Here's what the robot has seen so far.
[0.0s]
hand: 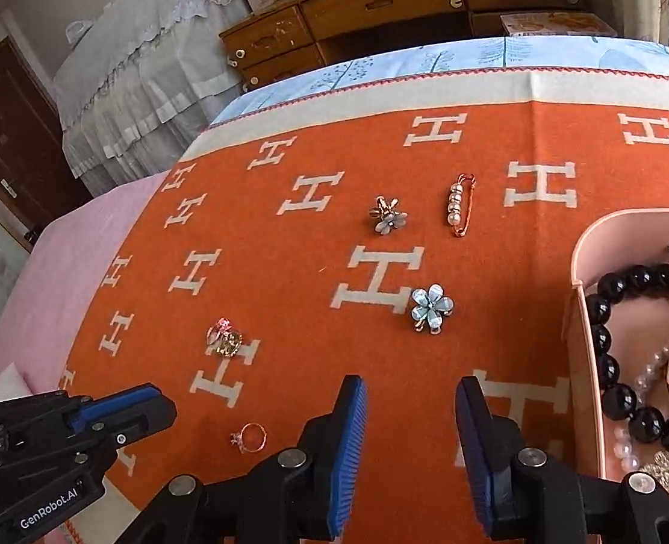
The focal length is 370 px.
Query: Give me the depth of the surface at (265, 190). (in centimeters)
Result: 32.7 cm
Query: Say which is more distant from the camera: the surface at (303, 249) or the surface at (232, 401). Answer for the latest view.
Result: the surface at (303, 249)
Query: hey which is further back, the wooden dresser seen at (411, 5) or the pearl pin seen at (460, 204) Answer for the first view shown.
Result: the wooden dresser
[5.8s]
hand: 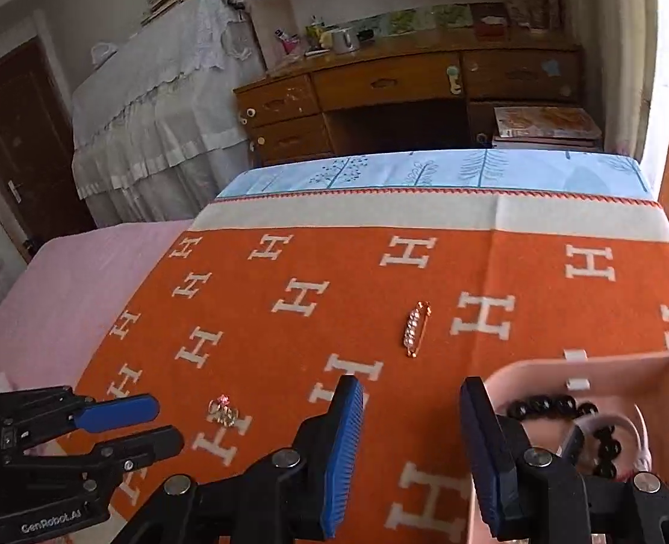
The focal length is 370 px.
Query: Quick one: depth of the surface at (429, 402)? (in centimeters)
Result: 23.4 cm
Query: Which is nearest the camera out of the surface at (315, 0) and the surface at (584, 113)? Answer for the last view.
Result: the surface at (584, 113)
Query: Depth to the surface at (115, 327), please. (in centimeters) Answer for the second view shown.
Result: 45.0 cm
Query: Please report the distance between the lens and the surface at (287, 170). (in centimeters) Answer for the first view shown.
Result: 33.2 cm
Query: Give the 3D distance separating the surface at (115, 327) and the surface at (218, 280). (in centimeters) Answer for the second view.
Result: 18.2 cm
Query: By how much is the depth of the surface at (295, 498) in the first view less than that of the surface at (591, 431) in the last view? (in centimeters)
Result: 8.9 cm
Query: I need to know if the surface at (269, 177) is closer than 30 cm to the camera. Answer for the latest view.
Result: no
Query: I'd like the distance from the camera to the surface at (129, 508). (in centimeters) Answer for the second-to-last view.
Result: 19.4 cm
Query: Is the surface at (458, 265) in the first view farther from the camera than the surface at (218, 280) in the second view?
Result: no
